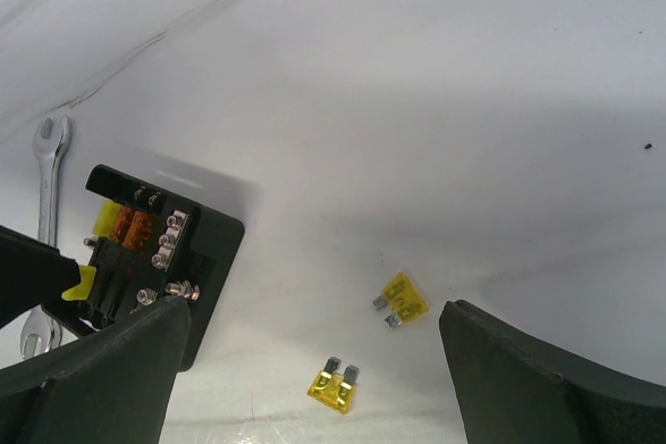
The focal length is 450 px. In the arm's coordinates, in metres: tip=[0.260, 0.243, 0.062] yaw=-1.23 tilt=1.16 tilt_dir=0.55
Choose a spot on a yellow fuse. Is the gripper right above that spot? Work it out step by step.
Yellow fuse: at (334, 388)
Spot straight below the gripper: (360, 320)
Gap right in the picture ≈ -0.012 m
Gap up in the picture ≈ -0.029 m
Picture right, in the arm's axes = (cos(yaw), sin(yaw)) = (cos(-1.23), sin(-1.23)) = (0.334, -0.942)
Picture up, in the arm's axes = (-sin(yaw), cos(yaw)) = (0.942, 0.334)
Move = gap right × picture right + gap up × picture up = -0.012 × (0.334, -0.942) + (-0.029) × (0.942, 0.334) = (-0.031, 0.002) m
Goal = tip + move = (0.260, 0.243) + (-0.031, 0.002) = (0.229, 0.245) m
Distance to move = √((-0.031)² + 0.002²) = 0.031 m
Lined up (within 0.02 m)? 0.031 ≥ 0.02, so no
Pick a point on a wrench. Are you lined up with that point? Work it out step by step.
Wrench: at (41, 336)
Spot straight below the gripper: (360, 320)
Gap right in the picture ≈ -0.213 m
Gap up in the picture ≈ -0.003 m
Picture right, in the arm's axes = (cos(yaw), sin(yaw)) = (cos(-1.23), sin(-1.23)) = (0.334, -0.942)
Picture up, in the arm's axes = (-sin(yaw), cos(yaw)) = (0.942, 0.334)
Move = gap right × picture right + gap up × picture up = -0.213 × (0.334, -0.942) + (-0.003) × (0.942, 0.334) = (-0.074, 0.200) m
Goal = tip + move = (0.260, 0.243) + (-0.074, 0.200) = (0.186, 0.443) m
Distance to move = √((-0.074)² + 0.200²) = 0.213 m
Lined up (within 0.02 m)? 0.213 ≥ 0.02, so no
